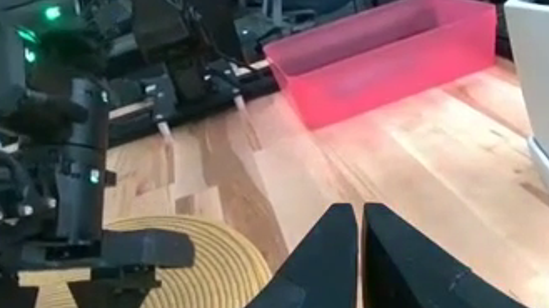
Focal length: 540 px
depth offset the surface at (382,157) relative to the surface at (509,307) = 43.9 centimeters
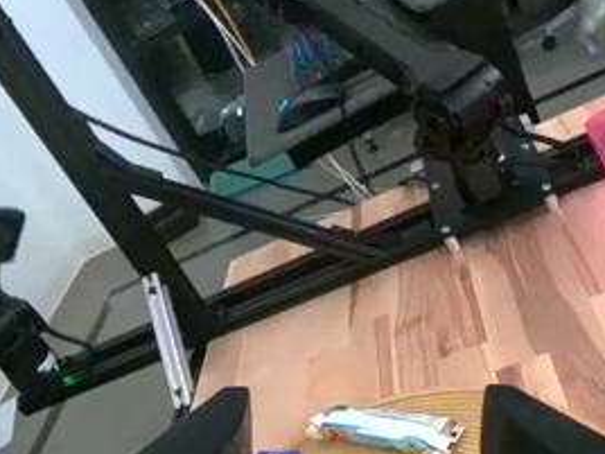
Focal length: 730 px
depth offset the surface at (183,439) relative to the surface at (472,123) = -62.8 centimeters
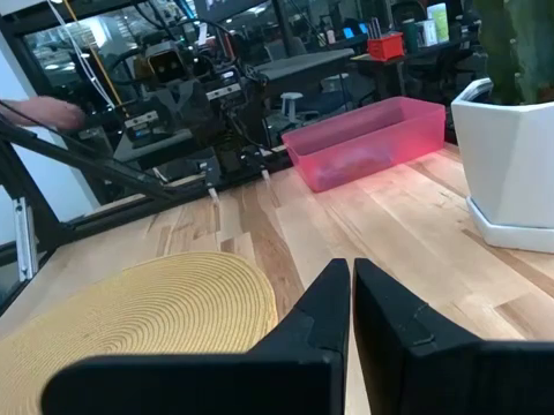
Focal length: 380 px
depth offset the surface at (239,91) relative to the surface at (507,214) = 24.7 centimeters
